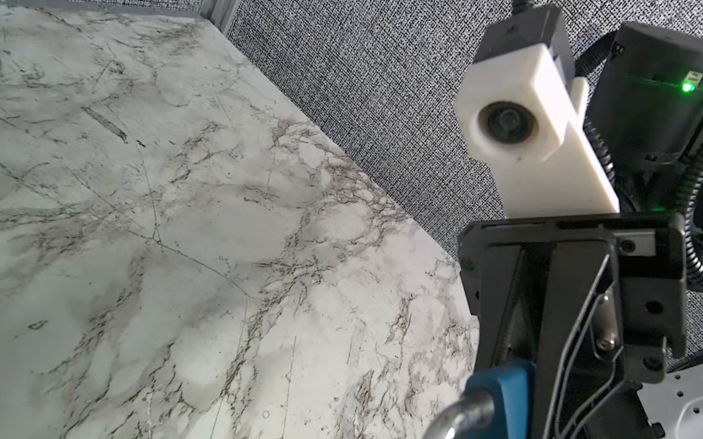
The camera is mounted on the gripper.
- Tell me the distance from the viewpoint to the spot at pixel (240, 248).
[a] 20.0 centimetres
[b] 83.3 centimetres
[c] 40.8 centimetres
- c
- Say the depth of the spot at pixel (217, 312).
[a] 50.6 centimetres
[b] 34.9 centimetres
[c] 16.6 centimetres
[d] 24.1 centimetres
- b
- Is the spot at pixel (569, 246) further away from the camera than the spot at pixel (21, 122)?
[a] No
[b] Yes
- a
